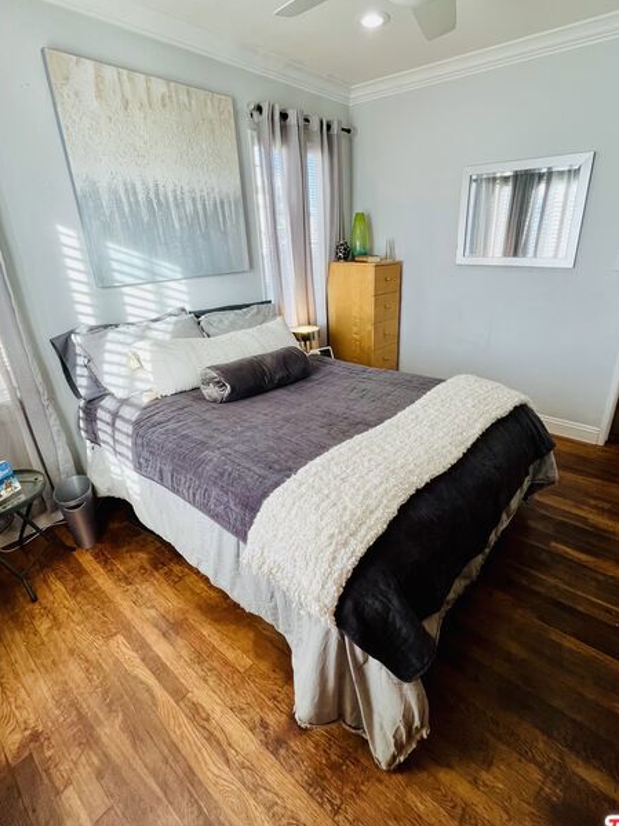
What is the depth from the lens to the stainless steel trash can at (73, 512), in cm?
203.1
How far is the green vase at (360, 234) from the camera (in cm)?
354.7
